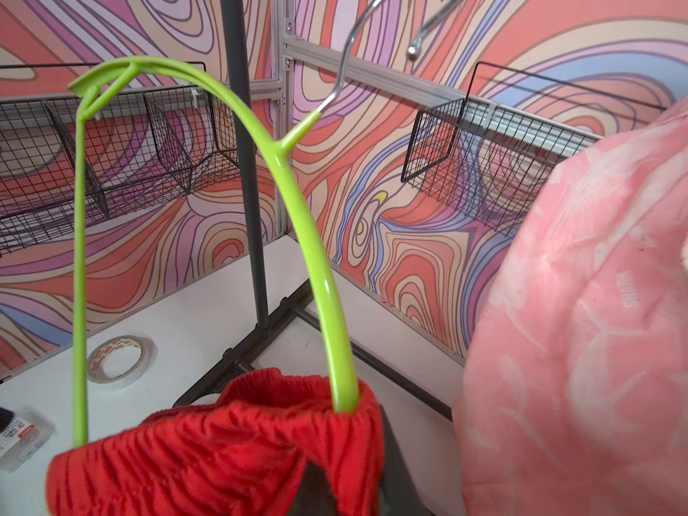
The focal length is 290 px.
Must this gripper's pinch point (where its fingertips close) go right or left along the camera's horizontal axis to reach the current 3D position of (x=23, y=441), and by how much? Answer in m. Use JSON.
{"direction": "left", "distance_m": 0.468}

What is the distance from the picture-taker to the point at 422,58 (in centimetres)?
49.7

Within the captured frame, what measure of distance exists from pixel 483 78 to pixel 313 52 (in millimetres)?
354

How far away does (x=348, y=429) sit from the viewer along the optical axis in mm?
74

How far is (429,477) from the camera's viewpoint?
18.60 inches

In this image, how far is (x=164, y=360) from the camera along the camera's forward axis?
1.847 ft

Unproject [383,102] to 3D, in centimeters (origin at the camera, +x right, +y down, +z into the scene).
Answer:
(8.0, -28.9, 57.4)

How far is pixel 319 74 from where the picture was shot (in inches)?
25.07

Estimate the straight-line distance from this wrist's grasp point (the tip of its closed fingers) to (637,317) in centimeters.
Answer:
23.4

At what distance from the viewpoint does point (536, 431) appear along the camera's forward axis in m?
0.248

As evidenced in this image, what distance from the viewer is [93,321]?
2.080 feet

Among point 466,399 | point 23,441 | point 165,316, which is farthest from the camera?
point 165,316

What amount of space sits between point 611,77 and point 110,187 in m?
0.779

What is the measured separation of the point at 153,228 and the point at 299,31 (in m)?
0.509

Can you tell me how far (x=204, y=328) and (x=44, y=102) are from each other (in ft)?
1.373

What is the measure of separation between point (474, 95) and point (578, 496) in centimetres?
49.1

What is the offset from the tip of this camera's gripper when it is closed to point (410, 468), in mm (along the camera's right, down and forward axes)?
(108, 277, 384)

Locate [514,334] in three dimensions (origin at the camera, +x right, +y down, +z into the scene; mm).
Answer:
(166, 69, 276)

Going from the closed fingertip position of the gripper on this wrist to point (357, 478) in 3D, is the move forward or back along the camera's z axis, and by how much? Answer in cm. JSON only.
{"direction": "back", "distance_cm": 3.1}

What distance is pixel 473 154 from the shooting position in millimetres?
502

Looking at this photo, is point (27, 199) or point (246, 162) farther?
point (27, 199)

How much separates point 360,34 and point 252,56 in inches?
9.37

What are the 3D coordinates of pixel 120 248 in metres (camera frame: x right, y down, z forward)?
(-0.460, -0.018, 0.610)

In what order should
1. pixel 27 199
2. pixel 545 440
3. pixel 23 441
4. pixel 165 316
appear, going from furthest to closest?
1. pixel 165 316
2. pixel 27 199
3. pixel 23 441
4. pixel 545 440

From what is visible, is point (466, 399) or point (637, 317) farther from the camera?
point (466, 399)

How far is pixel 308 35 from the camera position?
0.615 m

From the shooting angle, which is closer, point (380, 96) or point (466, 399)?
point (466, 399)
